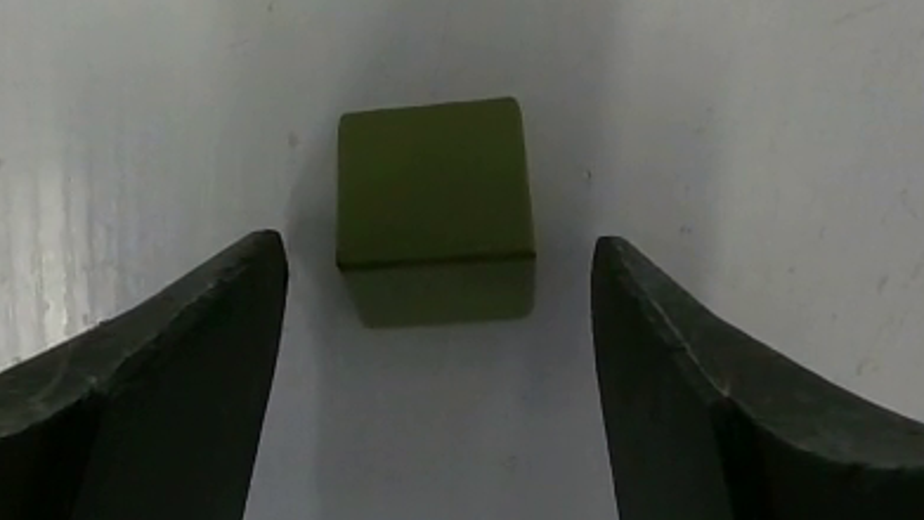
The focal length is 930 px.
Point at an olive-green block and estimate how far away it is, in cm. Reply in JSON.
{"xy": [436, 202], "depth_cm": 14.1}
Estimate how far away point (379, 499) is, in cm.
16.8
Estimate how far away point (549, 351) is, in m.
0.161
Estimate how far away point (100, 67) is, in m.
0.147
